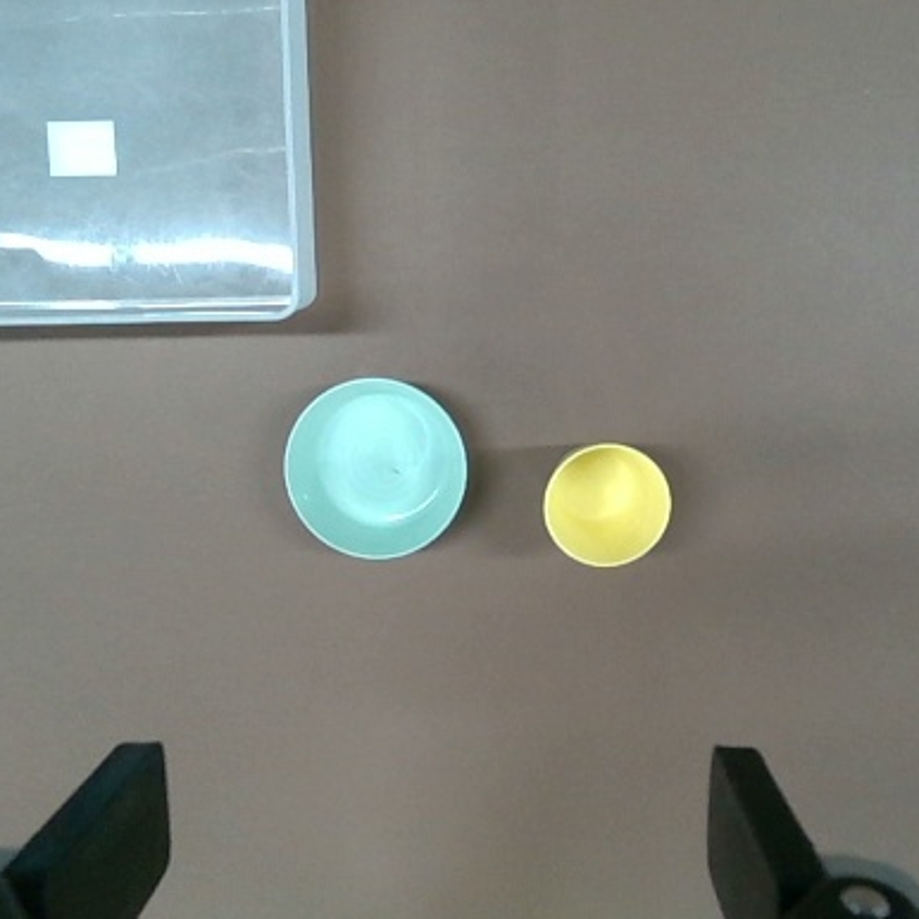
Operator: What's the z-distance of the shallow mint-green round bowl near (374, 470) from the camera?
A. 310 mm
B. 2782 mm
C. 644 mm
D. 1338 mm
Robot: C
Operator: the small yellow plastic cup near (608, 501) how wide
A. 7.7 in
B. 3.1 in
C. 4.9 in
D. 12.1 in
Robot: B
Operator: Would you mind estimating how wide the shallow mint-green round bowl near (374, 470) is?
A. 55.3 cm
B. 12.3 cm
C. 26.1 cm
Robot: B
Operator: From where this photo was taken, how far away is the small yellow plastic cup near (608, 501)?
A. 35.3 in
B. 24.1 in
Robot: B
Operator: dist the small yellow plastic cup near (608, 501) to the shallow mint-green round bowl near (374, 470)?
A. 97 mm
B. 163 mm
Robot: B
